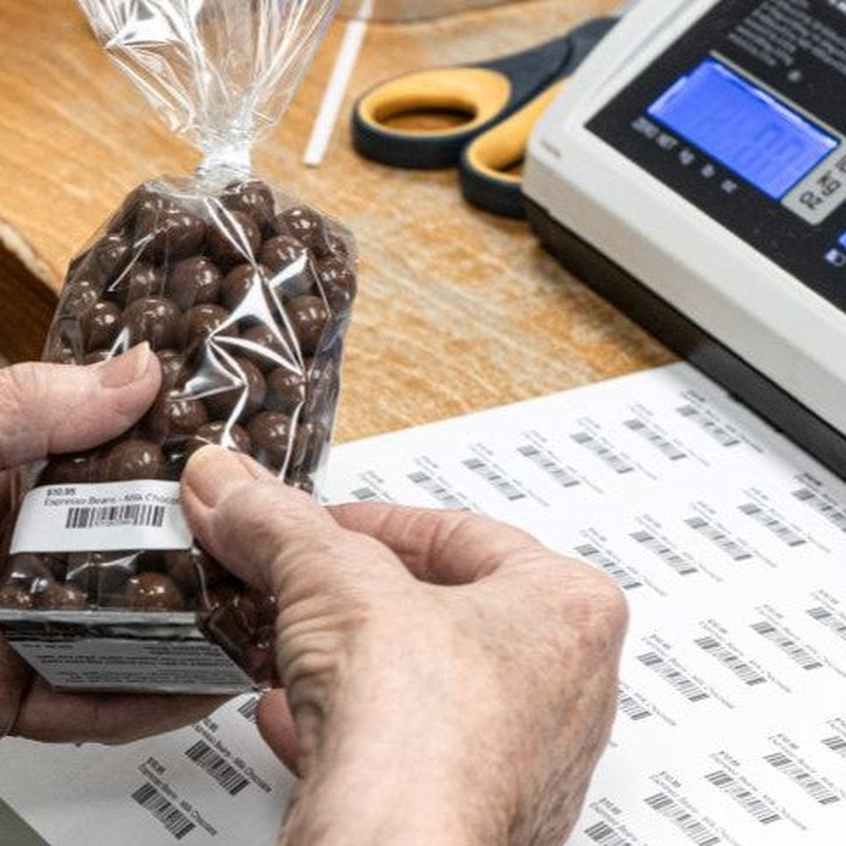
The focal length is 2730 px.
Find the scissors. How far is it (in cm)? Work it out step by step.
Location: (485, 109)
Opposite edges: (367, 157), (618, 18)
Apparent span = √((618 − 367)² + (157 − 18)²) = 287 px
True span ≈ 10.3 cm
Distance = focal length × true span / apparent span = 2730 × 10.3 / 287 = 98.0 cm
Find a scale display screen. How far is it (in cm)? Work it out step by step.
Location: (742, 128)
Opposite edges: (668, 89), (817, 164)
Apparent span = √((817 − 668)² + (164 − 89)²) = 167 px
True span ≈ 5.3 cm
Distance = focal length × true span / apparent span = 2730 × 5.3 / 167 = 86.6 cm
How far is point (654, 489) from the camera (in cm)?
82.9
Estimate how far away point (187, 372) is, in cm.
70.4
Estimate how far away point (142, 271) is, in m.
0.72
